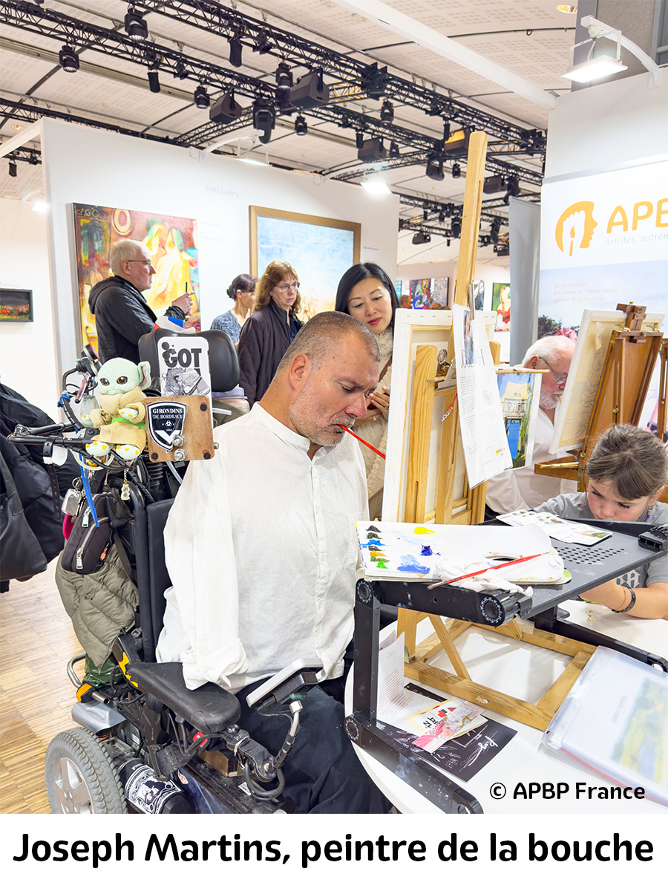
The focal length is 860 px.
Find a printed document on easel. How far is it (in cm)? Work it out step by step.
Location: (479, 400)
Opposite edges: (465, 307), (490, 478)
Span in pixels = √((490 - 465)² + (478 - 307)²) = 173 px
Physical span ≈ 32.7 cm
Distance from the camera = focal length × physical span / span in pixels = 860 × 32.7 / 173 = 162.6 cm
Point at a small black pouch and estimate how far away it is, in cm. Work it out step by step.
Location: (93, 535)
Opposite edges: (73, 571), (115, 493)
Span in pixels = √((115 - 73)² + (571 - 493)²) = 89 px
Physical span ≈ 15.9 cm
Distance from the camera = focal length × physical span / span in pixels = 860 × 15.9 / 89 = 153.6 cm
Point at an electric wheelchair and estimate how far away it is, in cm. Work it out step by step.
Location: (146, 692)
Opposite edges: (142, 339), (178, 810)
Span in pixels = √((178 - 142)² + (810 - 339)²) = 472 px
Physical span ≈ 88.5 cm
Distance from the camera = focal length × physical span / span in pixels = 860 × 88.5 / 472 = 161.2 cm
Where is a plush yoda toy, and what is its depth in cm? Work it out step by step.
Location: (119, 409)
Opposite edges: (117, 454), (126, 359)
Span in pixels = √((126 - 117)² + (454 - 359)²) = 95 px
Physical span ≈ 16.3 cm
Distance from the camera = focal length × physical span / span in pixels = 860 × 16.3 / 95 = 147.6 cm
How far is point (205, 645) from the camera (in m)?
1.499
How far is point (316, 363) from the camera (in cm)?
161.4
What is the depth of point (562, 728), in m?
1.332
